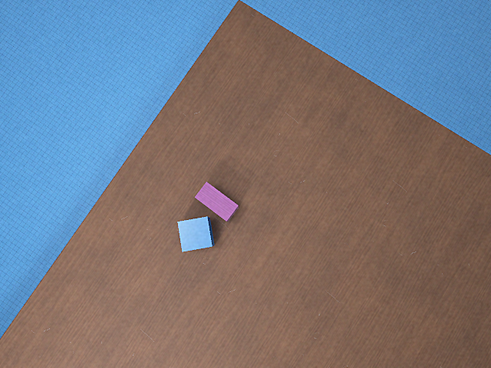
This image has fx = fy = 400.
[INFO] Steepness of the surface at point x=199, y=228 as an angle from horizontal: 0 deg
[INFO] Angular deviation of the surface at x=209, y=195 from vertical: 90 deg
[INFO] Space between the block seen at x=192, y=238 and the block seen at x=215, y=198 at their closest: 13 mm
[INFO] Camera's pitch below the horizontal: 83 deg
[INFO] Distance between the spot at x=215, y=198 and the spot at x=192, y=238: 78 mm
